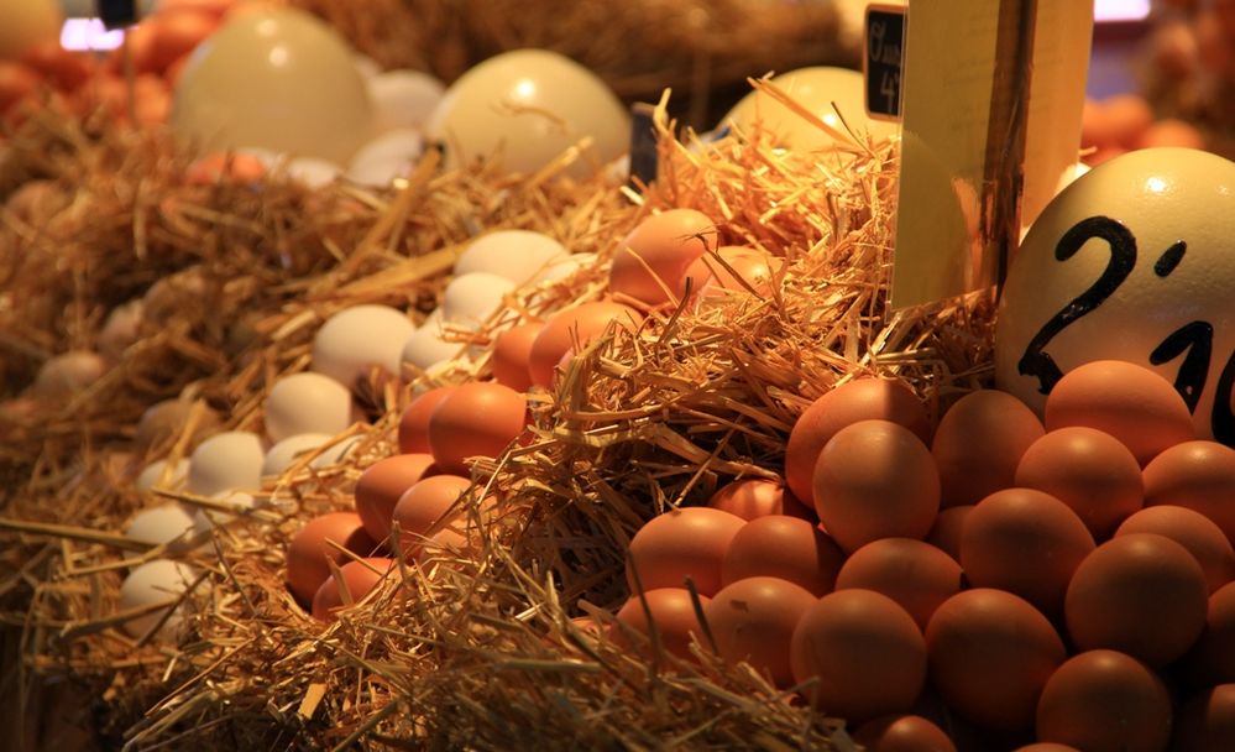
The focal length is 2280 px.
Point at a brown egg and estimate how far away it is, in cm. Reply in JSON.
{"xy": [843, 416], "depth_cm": 82.0}
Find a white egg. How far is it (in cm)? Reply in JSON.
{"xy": [511, 255], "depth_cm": 111.2}
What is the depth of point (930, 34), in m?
0.818
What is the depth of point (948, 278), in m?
0.842
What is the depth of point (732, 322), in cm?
86.8
